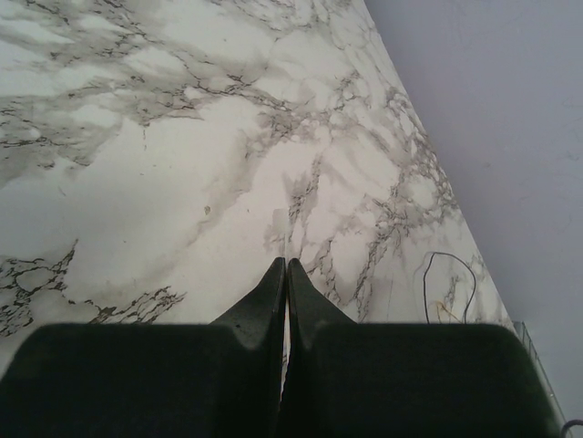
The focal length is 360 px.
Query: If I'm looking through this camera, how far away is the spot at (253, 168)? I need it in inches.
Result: 10.4 inches.
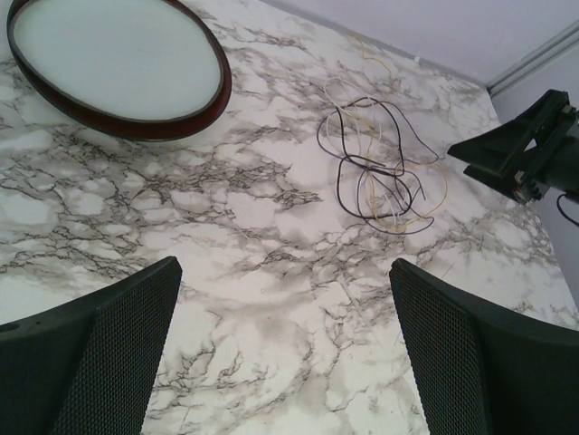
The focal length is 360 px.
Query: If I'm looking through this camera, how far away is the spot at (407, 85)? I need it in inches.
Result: 25.6 inches.
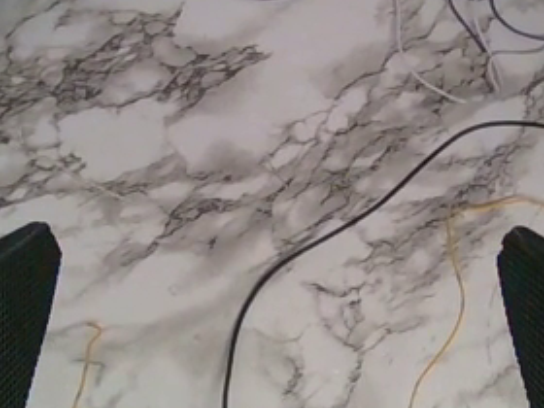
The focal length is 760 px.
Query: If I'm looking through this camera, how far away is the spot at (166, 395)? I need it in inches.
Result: 15.6 inches.
